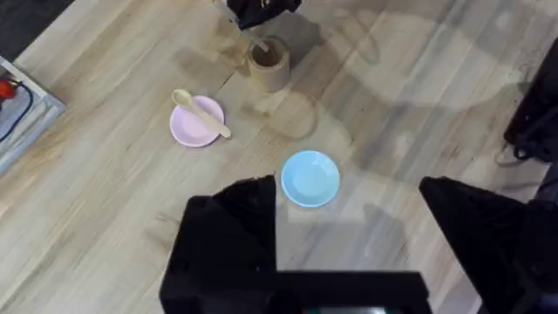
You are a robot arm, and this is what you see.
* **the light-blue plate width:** 7.9 cm.
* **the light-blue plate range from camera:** 43.7 cm.
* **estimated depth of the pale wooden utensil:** 45.9 cm.
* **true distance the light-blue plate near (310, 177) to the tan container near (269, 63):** 18.1 cm.
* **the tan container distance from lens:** 47.2 cm.
